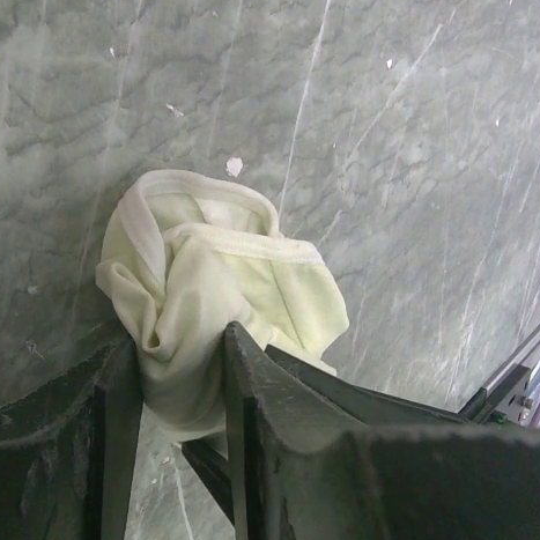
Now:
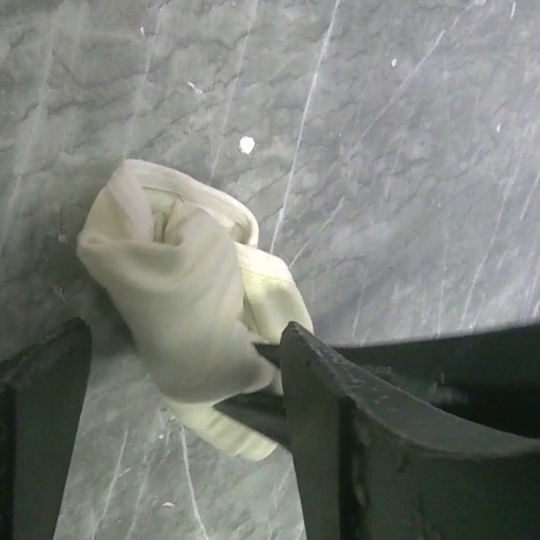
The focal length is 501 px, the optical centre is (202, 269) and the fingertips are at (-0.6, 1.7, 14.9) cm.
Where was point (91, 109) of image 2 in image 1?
[58, 145]
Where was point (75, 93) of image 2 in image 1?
[38, 128]
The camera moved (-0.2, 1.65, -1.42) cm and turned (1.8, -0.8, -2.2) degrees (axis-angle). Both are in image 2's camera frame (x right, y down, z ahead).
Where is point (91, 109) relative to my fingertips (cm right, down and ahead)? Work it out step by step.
Match in image 1: (58, 145)
Lens distortion: small
Without the rotation = (58, 145) rotated by (-1.8, 0.8, 2.2) degrees = (71, 157)
Disparity in y = 157 - 109 = 48 px
Pixels from centre = 157 - 269 = -112 px
Depth = (focal length * move down - pixels from centre * move ahead) / disparity = (501 * 1.65 - (-112) * (-1.42)) / 48 = (826.65 - 159.04) / 48 = 667.61 / 48 = 13.9 cm
Right of the camera = (x - centre x) * depth / focal length = (91 - 202) * 13.9 / 501 = -3.1 cm
Down from the camera = (y - centre y) * depth / focal length = (109 - 269) * 13.9 / 501 = -4.4 cm
Offset = (right, down, depth) - fingertips = (-3.1, -4.4, 13.9) - (-0.6, 1.7, 14.9) = (-2.5, -6.1, -1.0) cm
Is that point where the fingertips would close? no
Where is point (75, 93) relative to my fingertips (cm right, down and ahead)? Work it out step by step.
Match in image 1: (38, 128)
Lens distortion: small
Without the rotation = (38, 128) rotated by (-1.8, 0.8, 2.2) degrees = (52, 139)
Disparity in y = 139 - 93 = 46 px
Pixels from centre = 139 - 269 = -130 px
Depth = (focal length * move down - pixels from centre * move ahead) / disparity = (501 * 1.65 - (-130) * (-1.42)) / 46 = (826.65 - 184.6) / 46 = 642.05 / 46 = 14.0 cm
Right of the camera = (x - centre x) * depth / focal length = (75 - 202) * 14.0 / 501 = -3.5 cm
Down from the camera = (y - centre y) * depth / focal length = (93 - 269) * 14.0 / 501 = -4.9 cm
Offset = (right, down, depth) - fingertips = (-3.5, -4.9, 14.0) - (-0.6, 1.7, 14.9) = (-2.9, -6.6, -0.9) cm
Is that point where the fingertips would close? no
